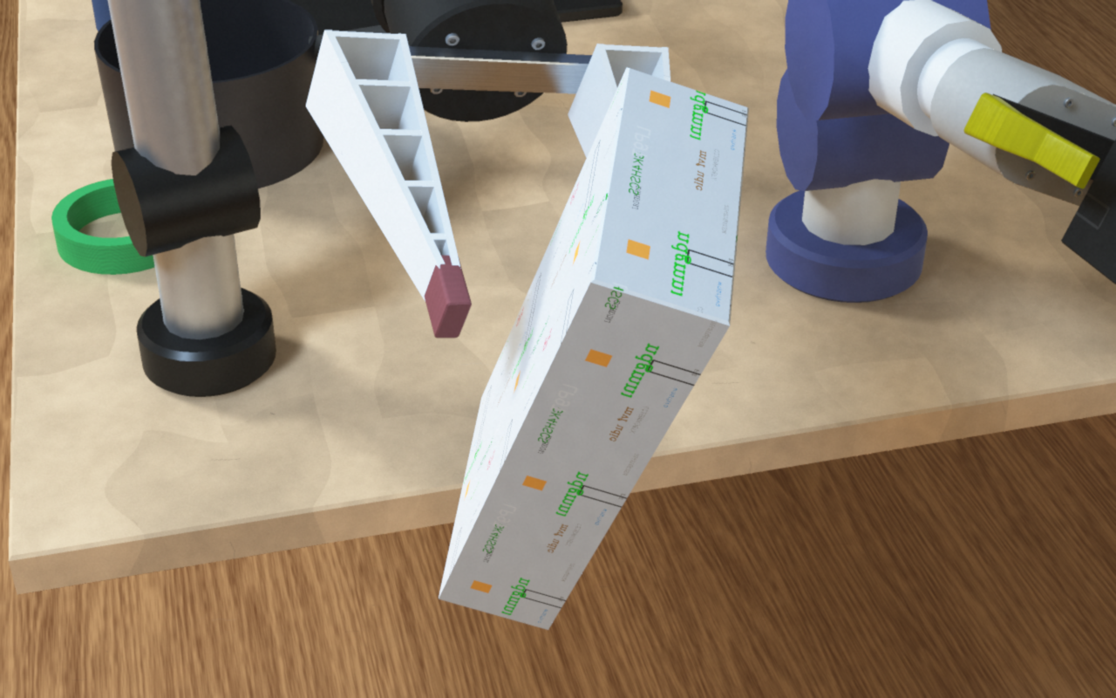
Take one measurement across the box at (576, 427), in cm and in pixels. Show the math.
Physical size ≈ 19.6 cm
Edge pixels: (494, 614), (721, 98)
Size in pixels = √((721 - 494)² + (614 - 98)²) = 564 px
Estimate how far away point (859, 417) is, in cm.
103.6
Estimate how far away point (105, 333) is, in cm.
110.5
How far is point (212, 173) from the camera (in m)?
0.980
